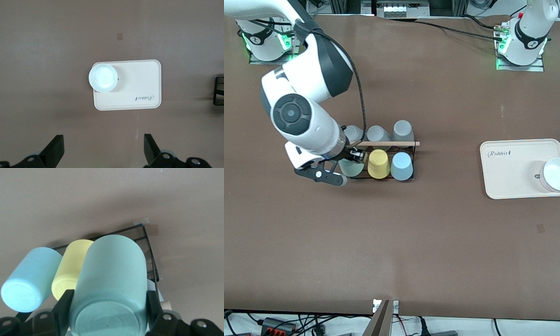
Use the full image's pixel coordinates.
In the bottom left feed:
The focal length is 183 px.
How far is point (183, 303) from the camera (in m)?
0.42
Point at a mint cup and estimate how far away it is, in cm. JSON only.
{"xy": [109, 289], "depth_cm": 12.4}
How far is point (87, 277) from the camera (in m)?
0.14
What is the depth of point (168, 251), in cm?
38.1
